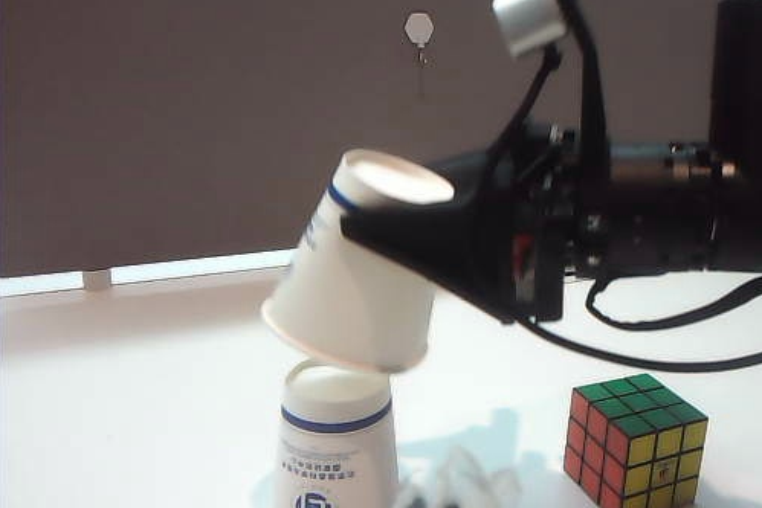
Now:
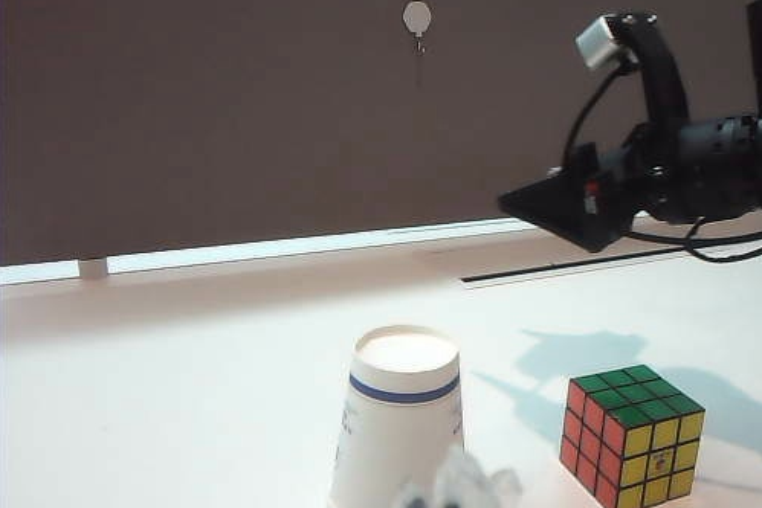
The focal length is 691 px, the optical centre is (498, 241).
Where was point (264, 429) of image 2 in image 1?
[267, 439]
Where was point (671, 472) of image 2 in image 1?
[674, 480]
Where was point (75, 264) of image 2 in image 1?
[80, 275]
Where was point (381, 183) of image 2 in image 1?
hidden
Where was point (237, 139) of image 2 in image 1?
[239, 150]
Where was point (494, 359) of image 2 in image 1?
[495, 368]
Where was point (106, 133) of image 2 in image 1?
[108, 144]
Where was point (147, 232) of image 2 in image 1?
[149, 243]
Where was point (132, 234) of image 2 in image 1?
[133, 244]
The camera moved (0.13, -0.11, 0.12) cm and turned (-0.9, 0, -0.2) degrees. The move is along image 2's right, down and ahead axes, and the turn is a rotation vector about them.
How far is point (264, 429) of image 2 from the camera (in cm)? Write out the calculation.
In image 1: (267, 439)
Lens distortion: small
Without the rotation = (267, 439) rotated by (0.9, 0, 0.2) degrees = (267, 427)
Parallax in x = 267 - 264 = 3 px, too small to triangulate
Estimated depth ~ 43.8 cm
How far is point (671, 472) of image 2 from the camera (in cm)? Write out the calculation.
In image 1: (674, 480)
Lens distortion: small
Without the rotation = (674, 480) rotated by (0.9, 0, 0.2) degrees = (672, 469)
Parallax in y = 469 - 472 = -3 px, too small to triangulate
Estimated depth ~ 39.4 cm
